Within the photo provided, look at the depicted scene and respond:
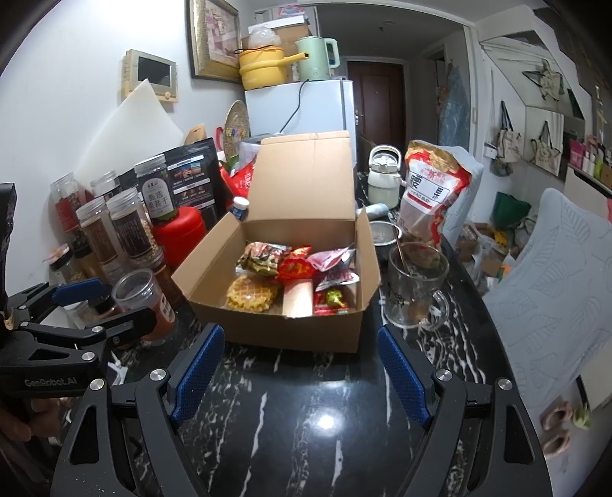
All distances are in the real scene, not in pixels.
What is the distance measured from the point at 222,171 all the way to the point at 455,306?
0.538 metres

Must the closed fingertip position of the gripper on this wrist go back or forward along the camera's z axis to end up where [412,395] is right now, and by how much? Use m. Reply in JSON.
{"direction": "back", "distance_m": 0.055}

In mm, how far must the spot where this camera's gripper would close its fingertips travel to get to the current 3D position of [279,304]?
266

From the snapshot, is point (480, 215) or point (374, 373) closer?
point (374, 373)

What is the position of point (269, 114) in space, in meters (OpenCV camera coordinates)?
(-0.152, -0.694, 0.953)

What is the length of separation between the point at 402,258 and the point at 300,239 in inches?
8.90

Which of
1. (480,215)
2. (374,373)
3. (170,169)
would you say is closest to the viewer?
(374,373)

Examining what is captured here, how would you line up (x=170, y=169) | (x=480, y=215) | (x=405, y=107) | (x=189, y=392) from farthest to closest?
(x=405, y=107) → (x=480, y=215) → (x=170, y=169) → (x=189, y=392)

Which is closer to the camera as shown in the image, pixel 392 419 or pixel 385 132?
pixel 392 419

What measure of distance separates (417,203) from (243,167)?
1.698 ft

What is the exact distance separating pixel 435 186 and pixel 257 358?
421 millimetres

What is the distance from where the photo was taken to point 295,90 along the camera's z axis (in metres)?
0.868

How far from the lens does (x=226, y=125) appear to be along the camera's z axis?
60.7cm

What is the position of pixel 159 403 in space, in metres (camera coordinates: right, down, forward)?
(-0.050, 0.051, 0.061)

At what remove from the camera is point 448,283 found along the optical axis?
394mm

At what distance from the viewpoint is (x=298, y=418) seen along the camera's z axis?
0.236 metres

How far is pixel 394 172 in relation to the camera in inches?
23.92

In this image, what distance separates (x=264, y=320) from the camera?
10.88 inches

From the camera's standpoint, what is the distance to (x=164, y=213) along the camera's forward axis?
0.349 metres

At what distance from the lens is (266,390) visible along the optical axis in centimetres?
27.1

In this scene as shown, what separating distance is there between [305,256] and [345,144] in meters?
0.284

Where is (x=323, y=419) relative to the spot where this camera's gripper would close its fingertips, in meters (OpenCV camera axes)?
(0.025, 0.151, 0.104)

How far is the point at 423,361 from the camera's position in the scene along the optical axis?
3.38 inches

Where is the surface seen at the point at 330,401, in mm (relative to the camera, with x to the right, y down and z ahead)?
(36, 172, 252)

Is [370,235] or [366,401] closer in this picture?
[366,401]

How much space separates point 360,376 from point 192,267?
0.286 meters

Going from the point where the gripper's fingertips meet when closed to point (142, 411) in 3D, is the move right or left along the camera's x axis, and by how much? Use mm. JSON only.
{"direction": "left", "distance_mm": 56}
